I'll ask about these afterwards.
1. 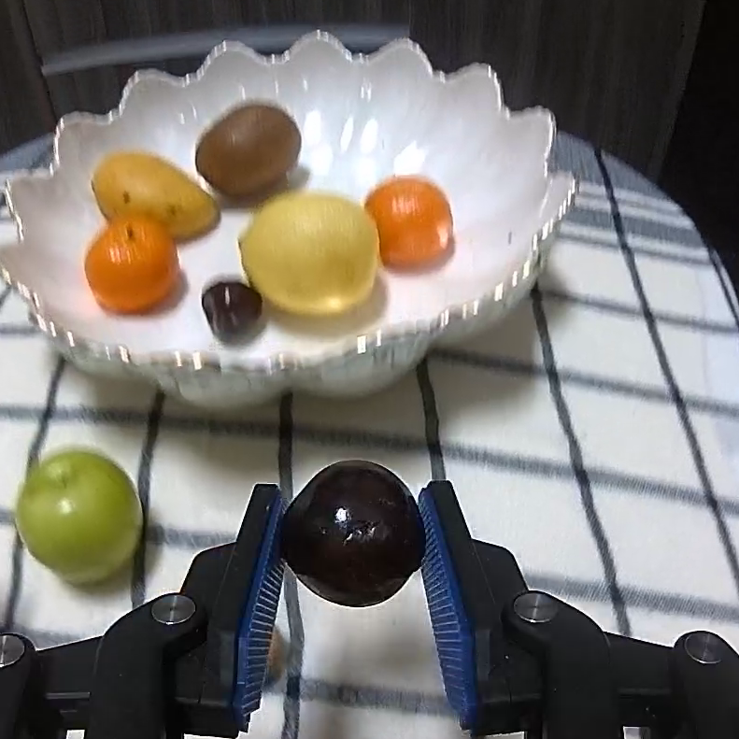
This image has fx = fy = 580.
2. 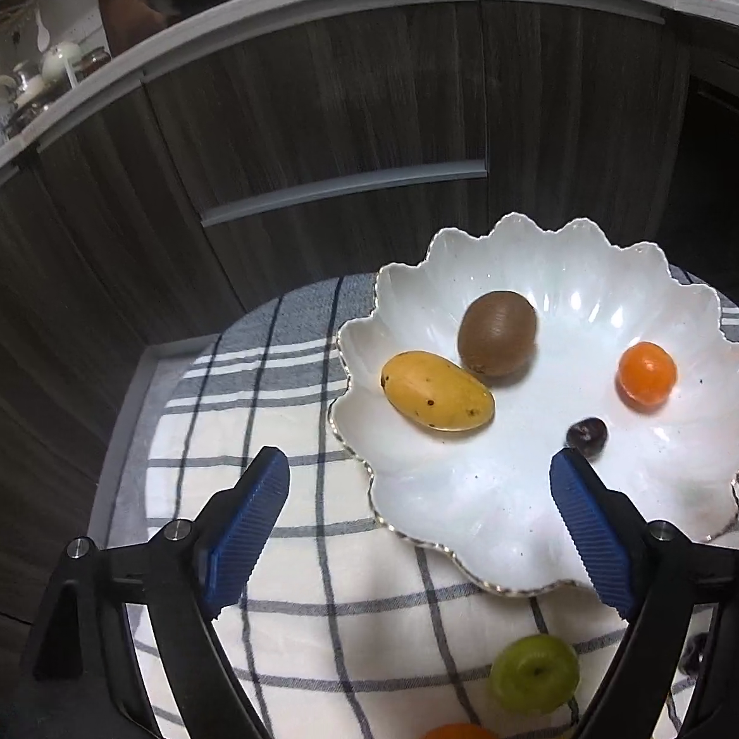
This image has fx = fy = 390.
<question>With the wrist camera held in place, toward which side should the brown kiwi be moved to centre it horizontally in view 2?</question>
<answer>left</answer>
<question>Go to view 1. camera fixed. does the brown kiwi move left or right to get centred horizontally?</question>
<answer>right</answer>
